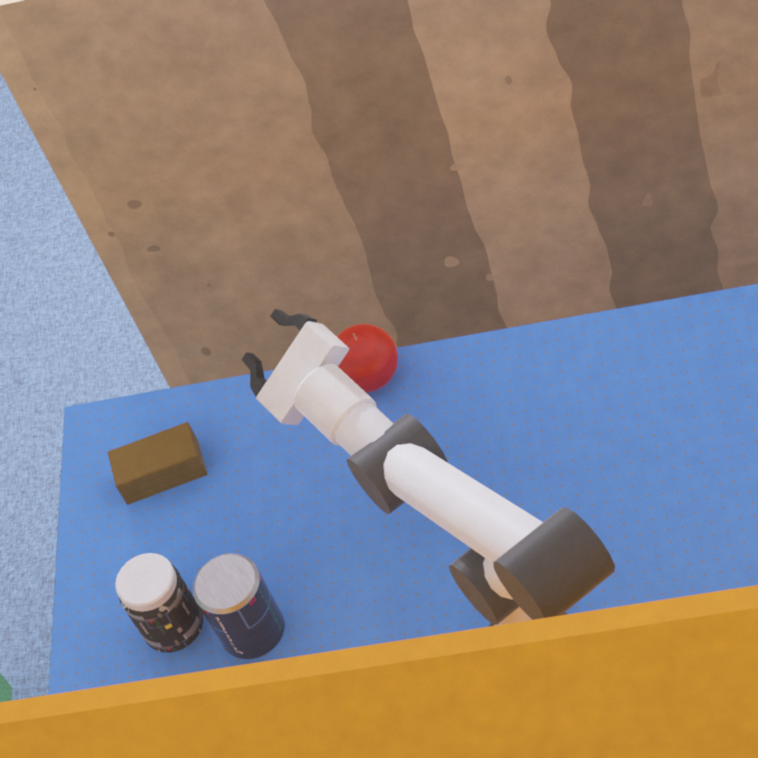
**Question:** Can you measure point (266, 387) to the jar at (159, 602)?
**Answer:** Estimated: 0.3m.

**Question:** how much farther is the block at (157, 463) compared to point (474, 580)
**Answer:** The gap is 0.4m.

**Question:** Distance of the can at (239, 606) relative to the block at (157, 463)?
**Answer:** Around 0.3m, point to point.

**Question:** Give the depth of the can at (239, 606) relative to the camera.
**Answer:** That's 2.2m.

